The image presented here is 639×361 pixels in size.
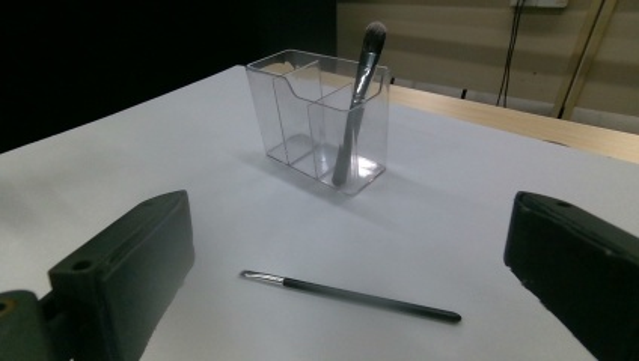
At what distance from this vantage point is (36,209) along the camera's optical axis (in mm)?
327

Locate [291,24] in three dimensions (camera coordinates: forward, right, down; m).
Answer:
(1.138, -0.095, -0.541)

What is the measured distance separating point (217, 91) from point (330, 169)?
1.101 ft

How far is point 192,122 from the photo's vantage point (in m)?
0.45

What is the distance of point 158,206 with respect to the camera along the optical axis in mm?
71

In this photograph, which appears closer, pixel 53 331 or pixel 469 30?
pixel 53 331

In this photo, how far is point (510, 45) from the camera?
1.26 m

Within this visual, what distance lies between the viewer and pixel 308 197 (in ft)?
0.99

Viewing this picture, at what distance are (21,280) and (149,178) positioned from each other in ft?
0.45

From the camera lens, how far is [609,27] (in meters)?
1.08

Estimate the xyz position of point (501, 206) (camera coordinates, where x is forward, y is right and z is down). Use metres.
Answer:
(0.269, 0.150, 0.022)

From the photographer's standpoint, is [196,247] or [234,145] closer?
[196,247]

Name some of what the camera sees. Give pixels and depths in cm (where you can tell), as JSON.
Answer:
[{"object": "clear plastic organizer", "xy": [320, 119]}, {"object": "dark makeup brush", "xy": [356, 97], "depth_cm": 27.9}, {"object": "thin black brush", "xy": [350, 295], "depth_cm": 21.5}]

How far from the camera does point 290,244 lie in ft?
0.85

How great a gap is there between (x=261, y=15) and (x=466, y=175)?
933mm

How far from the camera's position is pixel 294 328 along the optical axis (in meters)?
0.20

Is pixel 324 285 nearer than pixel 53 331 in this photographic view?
No

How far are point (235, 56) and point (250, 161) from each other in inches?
29.19
